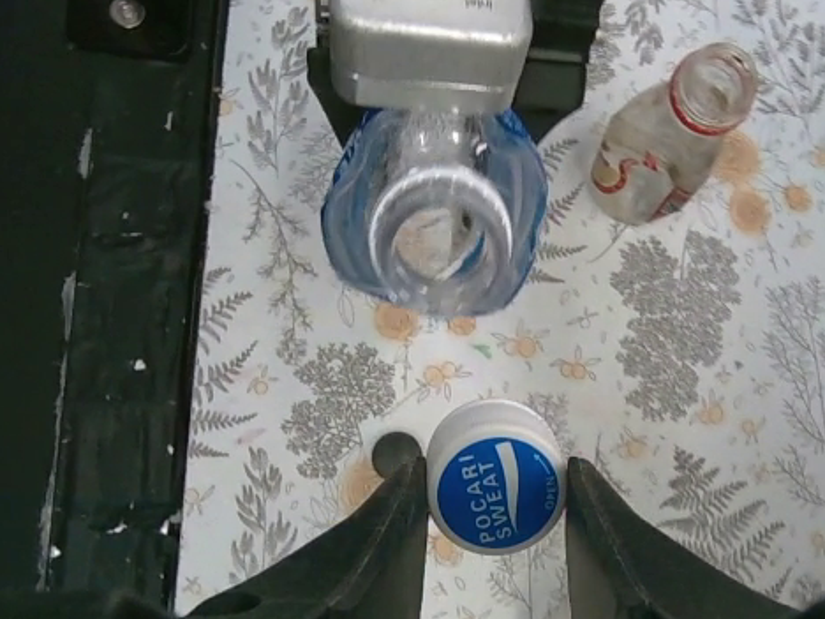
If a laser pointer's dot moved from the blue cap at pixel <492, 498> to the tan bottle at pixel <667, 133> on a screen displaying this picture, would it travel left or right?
right

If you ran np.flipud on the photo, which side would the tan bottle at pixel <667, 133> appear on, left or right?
right

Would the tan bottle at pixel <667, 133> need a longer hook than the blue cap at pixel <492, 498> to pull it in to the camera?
yes

